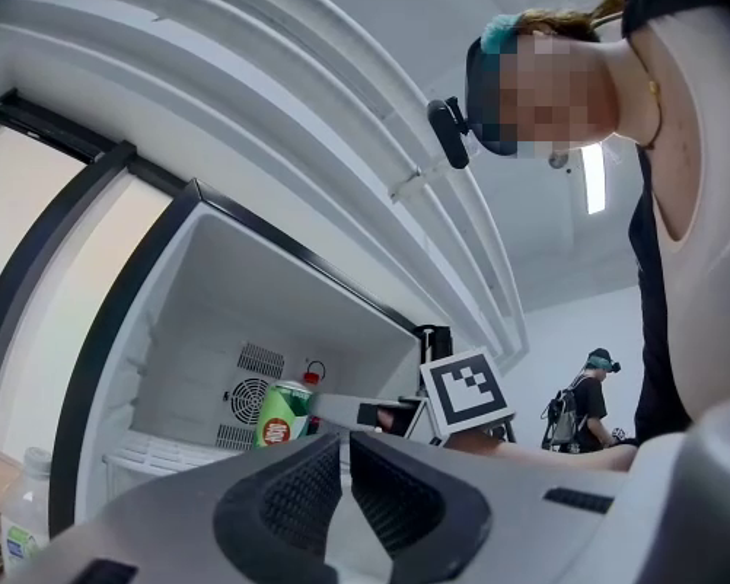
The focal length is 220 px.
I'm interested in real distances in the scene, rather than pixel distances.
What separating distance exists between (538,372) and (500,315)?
109.1 centimetres

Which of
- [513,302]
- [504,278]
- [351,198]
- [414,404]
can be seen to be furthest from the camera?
[513,302]

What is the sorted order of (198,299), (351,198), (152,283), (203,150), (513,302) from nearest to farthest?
(152,283) < (198,299) < (203,150) < (351,198) < (513,302)

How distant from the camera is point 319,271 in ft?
0.819

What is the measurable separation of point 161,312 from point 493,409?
317 millimetres

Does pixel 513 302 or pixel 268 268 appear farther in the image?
pixel 513 302

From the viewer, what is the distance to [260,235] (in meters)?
0.205

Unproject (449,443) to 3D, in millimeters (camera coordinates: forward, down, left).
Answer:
(161, 129, -77)

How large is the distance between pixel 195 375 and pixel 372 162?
950 mm

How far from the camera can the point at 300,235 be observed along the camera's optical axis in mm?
983

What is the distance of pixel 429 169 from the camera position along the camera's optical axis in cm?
85.4

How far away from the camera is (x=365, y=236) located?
1.106 metres

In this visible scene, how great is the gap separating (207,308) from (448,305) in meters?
1.702

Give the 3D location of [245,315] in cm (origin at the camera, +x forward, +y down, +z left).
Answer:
(32.7, 3.6, 19.6)

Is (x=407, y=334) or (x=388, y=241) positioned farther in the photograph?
(x=388, y=241)

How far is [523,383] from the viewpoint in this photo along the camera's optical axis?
215.5cm

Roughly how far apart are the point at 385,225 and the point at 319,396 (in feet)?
3.661

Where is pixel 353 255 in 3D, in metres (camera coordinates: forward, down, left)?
(1.074, -0.179, 0.055)

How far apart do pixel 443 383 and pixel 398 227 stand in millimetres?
1125

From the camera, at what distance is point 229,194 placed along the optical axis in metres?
0.796

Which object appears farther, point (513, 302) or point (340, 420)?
point (513, 302)

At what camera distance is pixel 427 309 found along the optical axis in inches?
56.40

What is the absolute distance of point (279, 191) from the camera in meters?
0.785
